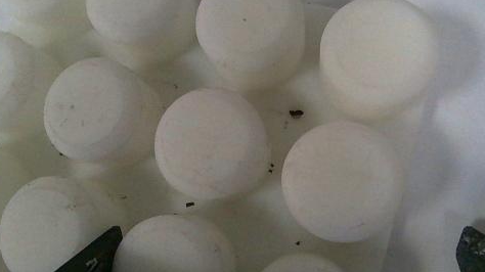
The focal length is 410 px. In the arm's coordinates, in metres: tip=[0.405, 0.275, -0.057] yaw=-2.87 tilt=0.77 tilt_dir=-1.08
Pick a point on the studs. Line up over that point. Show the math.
Studs: pixel (341, 182)
Where the gripper would land: (281, 239)
Gap right in the image ≈ 0.015 m
Gap up in the image ≈ 0.011 m
Image right, in the arm's axes = (cos(yaw), sin(yaw)) = (cos(-2.87), sin(-2.87)) = (-0.963, -0.268)
Image up, in the arm's axes = (-sin(yaw), cos(yaw)) = (0.268, -0.963)
Move = gap right * image right + gap up * image up = 0.015 * (-0.963, -0.268) + 0.011 * (0.268, -0.963) = (-0.011, -0.015) m
Target = tip + move = (0.405, 0.275) + (-0.011, -0.015) = (0.394, 0.260) m
Distance to move = sqrt((-0.011)^2 + (-0.015)^2) = 0.019 m
Already lined up (within 0.02 m)? 0.019 < 0.02, so yes
